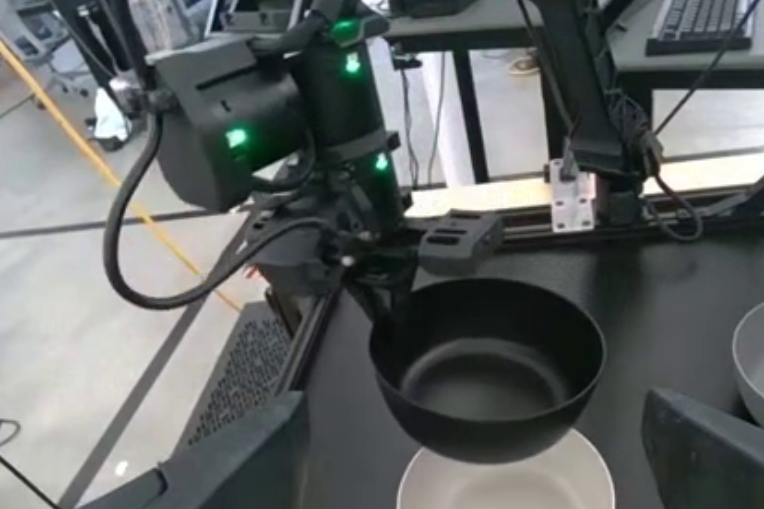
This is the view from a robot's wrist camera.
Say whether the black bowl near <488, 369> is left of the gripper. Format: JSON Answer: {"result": false}
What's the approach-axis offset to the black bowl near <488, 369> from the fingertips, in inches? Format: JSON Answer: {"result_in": 12.7}
